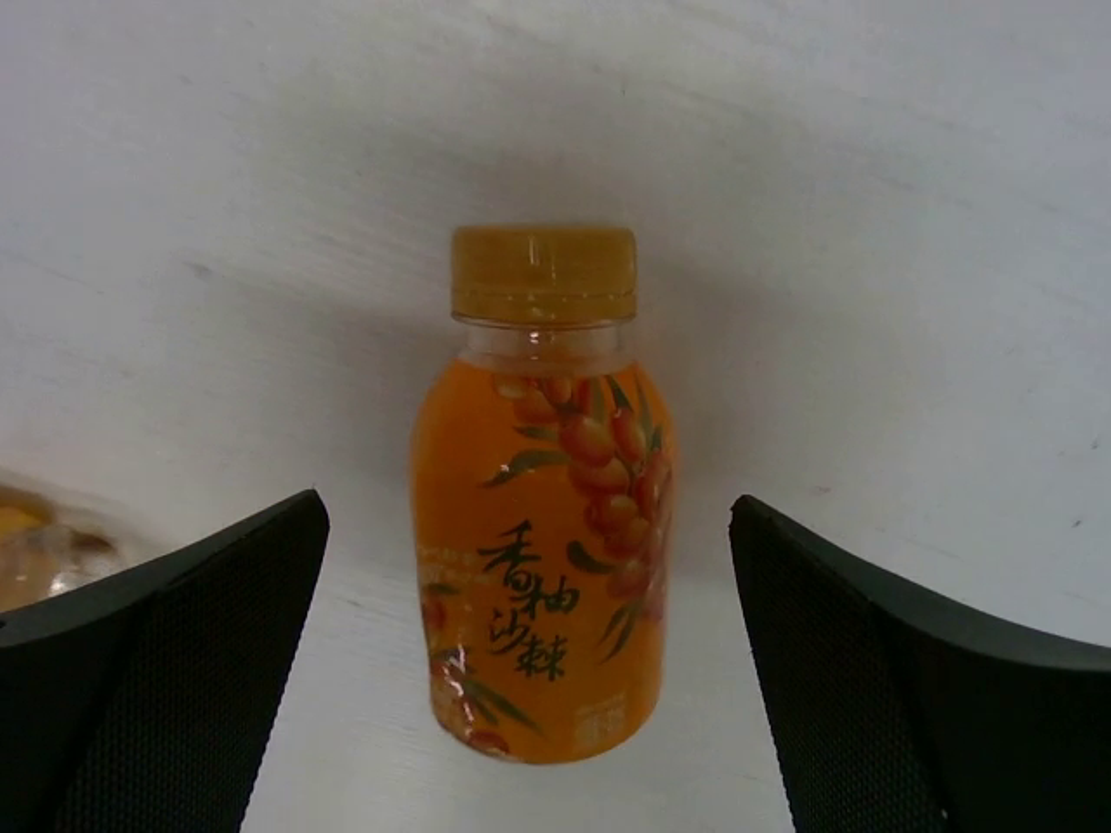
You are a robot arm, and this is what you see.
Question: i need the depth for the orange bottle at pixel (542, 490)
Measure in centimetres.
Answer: 13 centimetres.

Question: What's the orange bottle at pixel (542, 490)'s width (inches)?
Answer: 2 inches.

